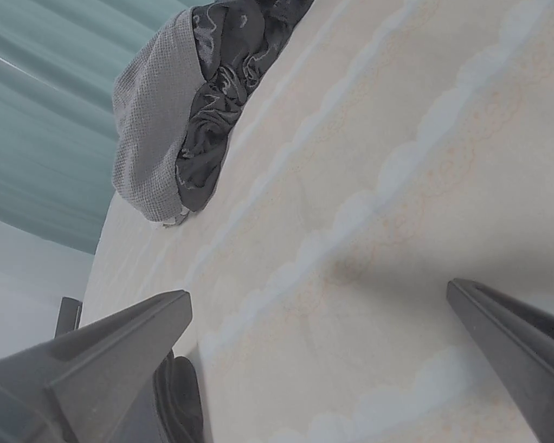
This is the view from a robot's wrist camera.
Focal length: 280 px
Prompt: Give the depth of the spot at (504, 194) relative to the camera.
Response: 7.4 centimetres.

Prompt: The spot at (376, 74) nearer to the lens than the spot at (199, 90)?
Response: Yes.

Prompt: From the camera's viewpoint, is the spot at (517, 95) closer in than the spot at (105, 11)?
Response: Yes.

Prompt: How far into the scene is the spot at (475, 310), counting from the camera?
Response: 6.9 centimetres.

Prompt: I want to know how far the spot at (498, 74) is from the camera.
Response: 7.8 centimetres.

